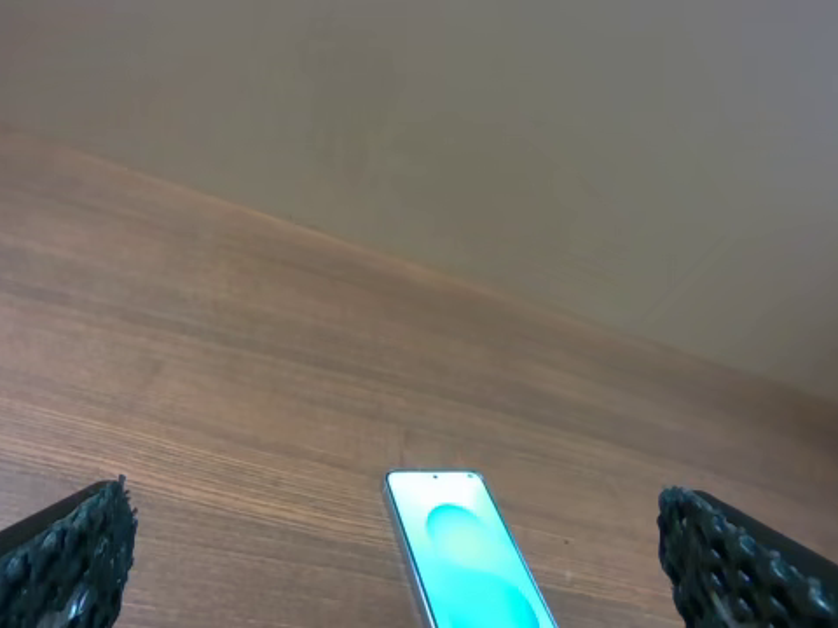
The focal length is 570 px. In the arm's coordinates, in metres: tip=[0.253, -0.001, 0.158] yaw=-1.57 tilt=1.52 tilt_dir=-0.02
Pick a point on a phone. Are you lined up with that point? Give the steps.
Phone: at (470, 574)
Spot straight below the gripper: below the picture
Error right in the picture ≈ 0.099 m
Error up in the picture ≈ 0.127 m
Picture right, in the arm's axes = (cos(yaw), sin(yaw)) = (cos(-1.57), sin(-1.57)) = (0.001, -1.000)
Picture up, in the arm's axes = (-sin(yaw), cos(yaw)) = (1.000, 0.001)
Move = error right * picture right + error up * picture up = 0.099 * (0.001, -1.000) + 0.127 * (1.000, 0.001) = (0.127, -0.099) m
New position = tip + move = (0.253, -0.001) + (0.127, -0.099) = (0.380, -0.100) m
Distance to move = sqrt(0.127^2 + (-0.099)^2) = 0.161 m
Lined up (within 0.02 m)? 0.161 >= 0.02, so no
